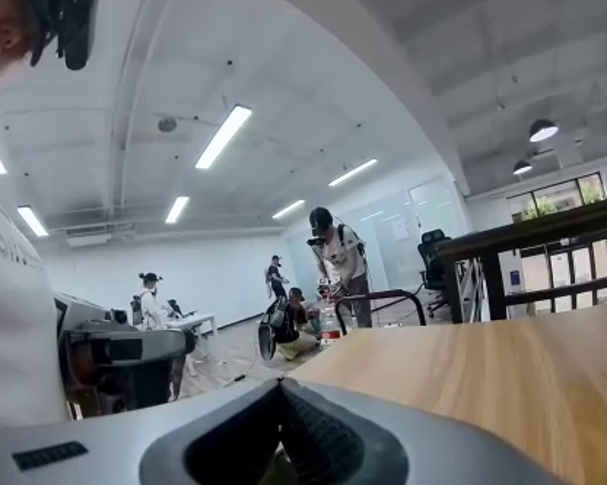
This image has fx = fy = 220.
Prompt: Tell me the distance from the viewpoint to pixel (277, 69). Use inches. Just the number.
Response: 101

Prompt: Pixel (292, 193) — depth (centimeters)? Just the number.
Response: 664

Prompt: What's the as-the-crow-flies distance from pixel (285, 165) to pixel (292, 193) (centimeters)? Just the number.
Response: 157

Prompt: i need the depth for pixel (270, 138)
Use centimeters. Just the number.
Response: 375

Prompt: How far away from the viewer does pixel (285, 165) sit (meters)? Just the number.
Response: 5.11

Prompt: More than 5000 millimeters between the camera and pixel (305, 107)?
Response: no

